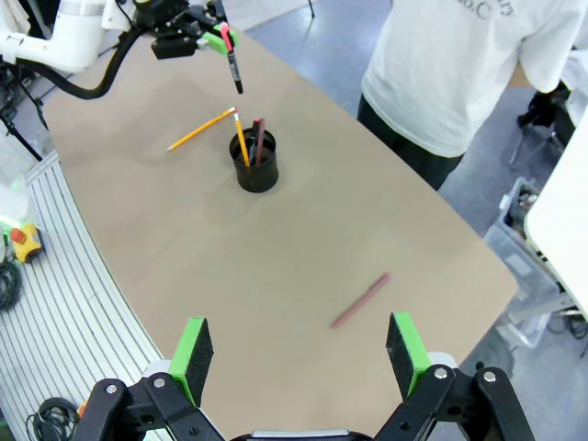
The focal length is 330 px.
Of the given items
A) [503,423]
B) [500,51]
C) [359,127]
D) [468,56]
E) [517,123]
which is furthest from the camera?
[517,123]

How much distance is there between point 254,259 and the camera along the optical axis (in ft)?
1.945

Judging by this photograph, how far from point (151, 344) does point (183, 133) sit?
0.473 metres

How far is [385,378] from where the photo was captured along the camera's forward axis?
0.512 m

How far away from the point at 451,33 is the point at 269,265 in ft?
1.891

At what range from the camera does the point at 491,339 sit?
4.524 feet

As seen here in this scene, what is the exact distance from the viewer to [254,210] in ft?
2.057

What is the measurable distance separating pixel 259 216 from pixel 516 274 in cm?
151.3

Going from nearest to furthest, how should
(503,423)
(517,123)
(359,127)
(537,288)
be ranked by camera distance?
(503,423), (359,127), (537,288), (517,123)

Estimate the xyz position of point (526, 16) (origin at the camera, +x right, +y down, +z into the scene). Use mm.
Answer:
(417, -381, 400)

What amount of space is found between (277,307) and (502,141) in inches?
77.39

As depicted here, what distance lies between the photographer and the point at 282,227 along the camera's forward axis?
0.615m

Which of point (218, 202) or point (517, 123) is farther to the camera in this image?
point (517, 123)

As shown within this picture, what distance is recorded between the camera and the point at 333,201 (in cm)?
63.2

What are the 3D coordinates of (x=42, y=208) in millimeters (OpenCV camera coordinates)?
(-734, -61, 783)

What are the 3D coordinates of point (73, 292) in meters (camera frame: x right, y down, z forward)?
(-0.548, 0.159, 0.699)

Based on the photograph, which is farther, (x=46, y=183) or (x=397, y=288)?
(x=46, y=183)

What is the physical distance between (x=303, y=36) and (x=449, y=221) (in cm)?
210.9

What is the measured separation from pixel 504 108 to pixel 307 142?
2.012 meters

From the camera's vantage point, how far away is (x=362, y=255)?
59.2 cm

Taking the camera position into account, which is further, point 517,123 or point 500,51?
point 517,123

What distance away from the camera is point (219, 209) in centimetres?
63.0

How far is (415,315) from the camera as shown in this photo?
1.807 ft
